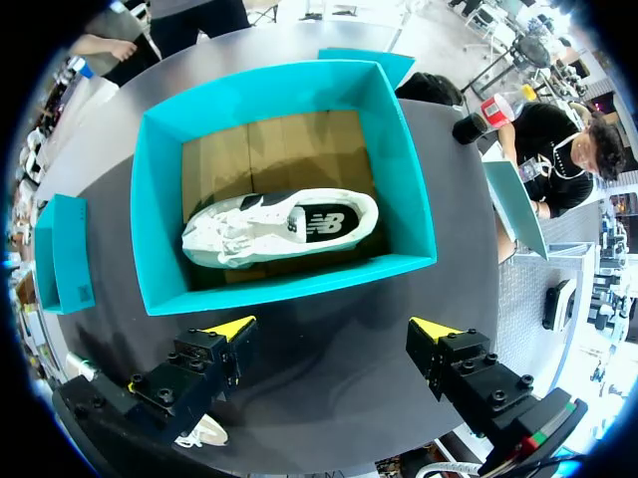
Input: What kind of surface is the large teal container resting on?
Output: A dark grey tabletop
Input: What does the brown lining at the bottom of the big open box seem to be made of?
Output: It seems to be made of cardboard.
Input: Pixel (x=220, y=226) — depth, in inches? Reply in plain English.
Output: 9.6in, roughly.
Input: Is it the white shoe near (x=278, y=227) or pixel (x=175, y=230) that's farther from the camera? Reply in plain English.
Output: Pixel (x=175, y=230) is the farther one.
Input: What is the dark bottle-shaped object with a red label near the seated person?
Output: It looks like a bottle of dark soft drink.
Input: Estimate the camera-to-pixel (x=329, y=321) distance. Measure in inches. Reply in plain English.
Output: I'd say 13.8in.
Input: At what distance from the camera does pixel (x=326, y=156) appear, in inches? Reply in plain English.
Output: It's about 13.6in away.
